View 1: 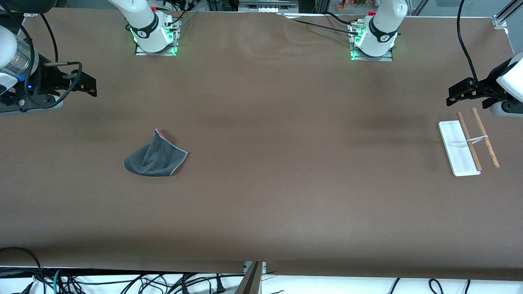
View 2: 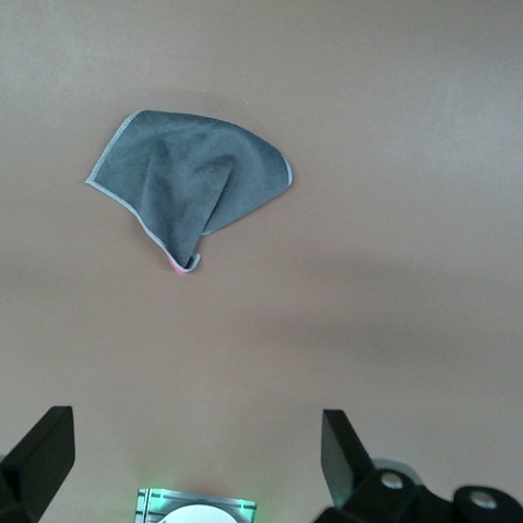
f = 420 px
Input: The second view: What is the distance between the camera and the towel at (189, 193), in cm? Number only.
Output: 54.4
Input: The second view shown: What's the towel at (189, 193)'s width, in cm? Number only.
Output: 18.4
